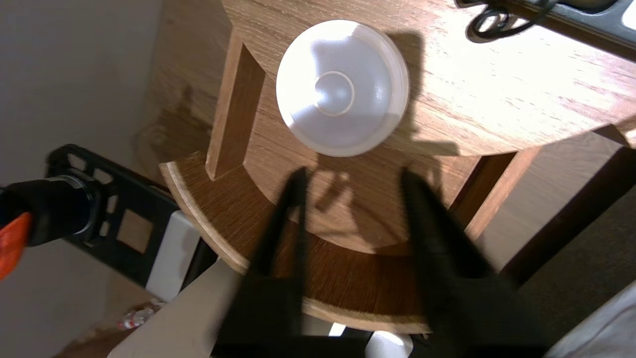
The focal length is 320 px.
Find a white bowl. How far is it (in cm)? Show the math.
Position in the image: (343, 72)
Endpoints: (276, 88), (408, 88)
Size in pixels = 408 − 276 = 132 px
Physical size ≈ 7.8 cm
Distance from the camera = focal length × physical size ÷ size in pixels = 320 × 7.8 ÷ 132 = 18.9 cm
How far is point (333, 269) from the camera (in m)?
0.372
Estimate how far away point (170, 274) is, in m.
0.482
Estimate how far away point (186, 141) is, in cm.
113.7
